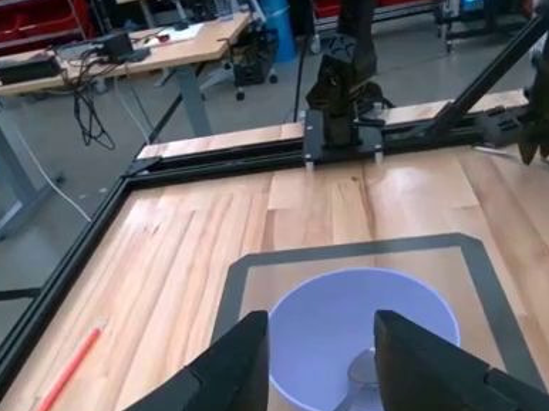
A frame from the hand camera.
Input: Tell me how much farther the gripper must advance to line up with the purple bowl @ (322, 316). Give it in cm.
Output: Projected onto the approach axis, the distance from the fingertips to the purple bowl comes to 27.0 cm.
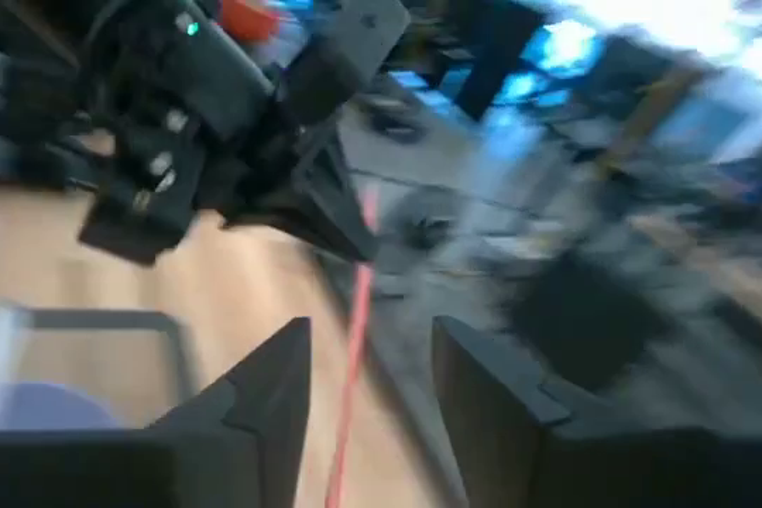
Input: Tell me how much farther the gripper must advance to line up with the red straw. Give it in cm.
Output: Projected onto the approach axis, the distance from the fingertips to the red straw comes to 26.9 cm.
